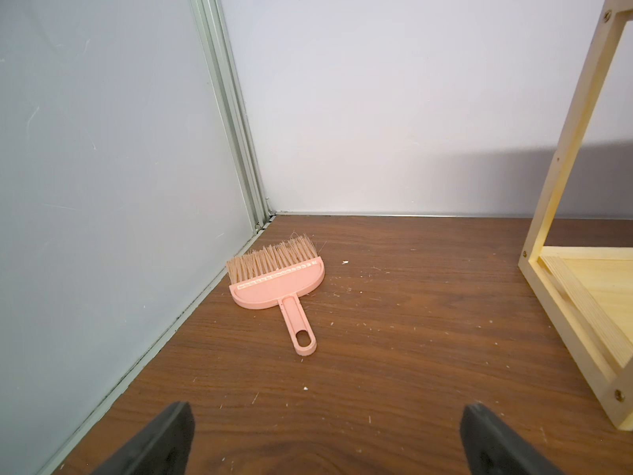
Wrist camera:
Range to point x=207, y=364? [mm] Format: JSON
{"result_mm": 253}
Do you think point x=447, y=426 or point x=209, y=113 is closer to the camera? Format: JSON
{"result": "point x=447, y=426"}
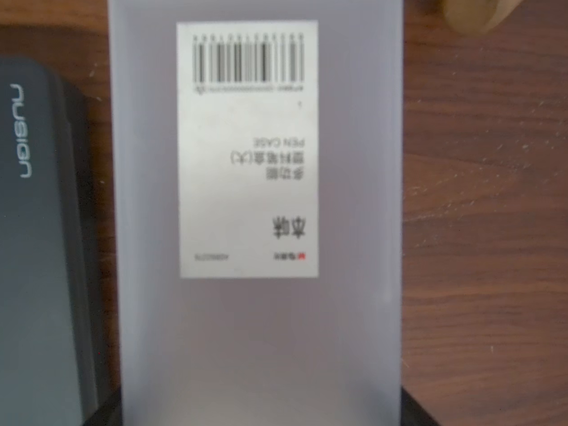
Range to point x=302, y=107? [mm] Format: JSON
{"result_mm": 75}
Do you think point x=26, y=263 or point x=556, y=397 is closer to the camera? Format: JSON
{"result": "point x=26, y=263"}
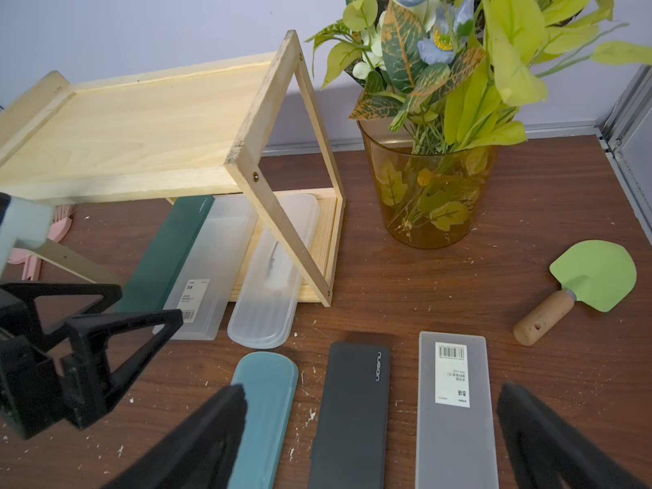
Range to point x=39, y=187? [mm] Format: JSON
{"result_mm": 252}
Do you think point x=96, y=388 or point x=353, y=195 is closer to the camera? Format: JSON
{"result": "point x=96, y=388"}
